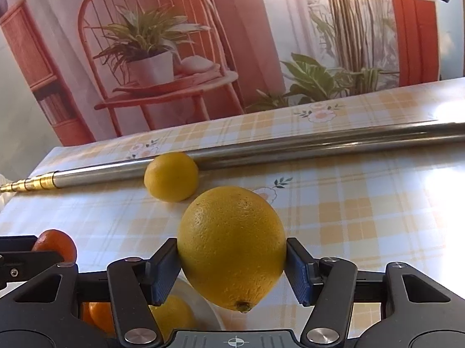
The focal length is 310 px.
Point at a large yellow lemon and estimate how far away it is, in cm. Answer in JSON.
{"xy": [231, 246], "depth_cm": 11.5}
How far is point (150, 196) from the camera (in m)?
0.379
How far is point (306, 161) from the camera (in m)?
0.343
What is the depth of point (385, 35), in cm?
56.7
